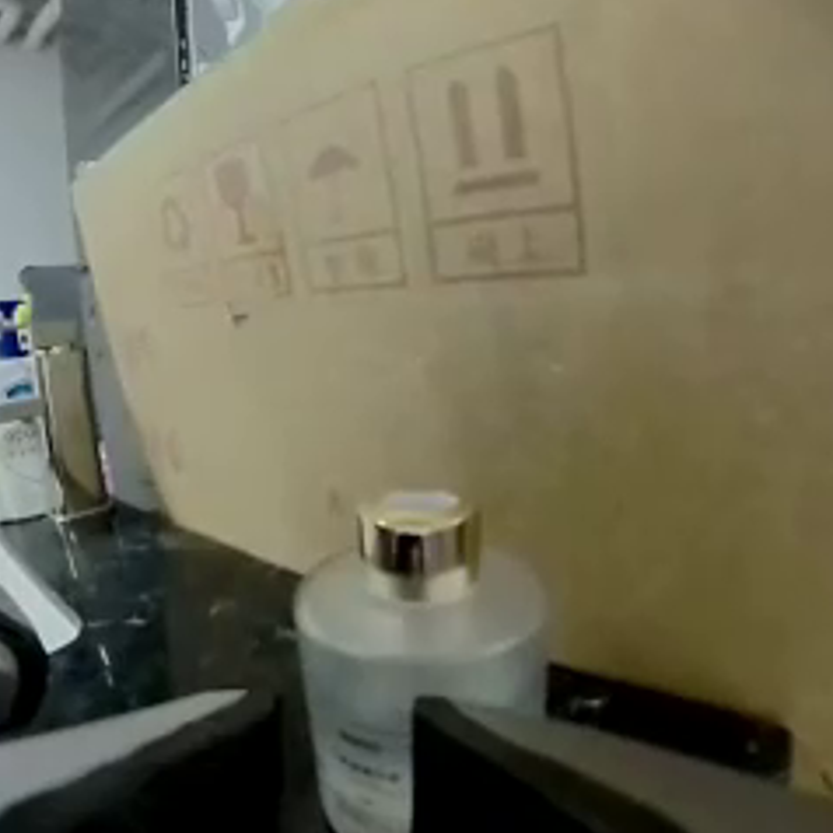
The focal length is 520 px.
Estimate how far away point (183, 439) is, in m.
0.35
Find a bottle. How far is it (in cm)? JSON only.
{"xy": [404, 617], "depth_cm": 11.7}
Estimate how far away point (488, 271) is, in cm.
15.8
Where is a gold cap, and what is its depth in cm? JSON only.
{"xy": [421, 537], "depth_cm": 12.1}
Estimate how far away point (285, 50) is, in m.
0.17
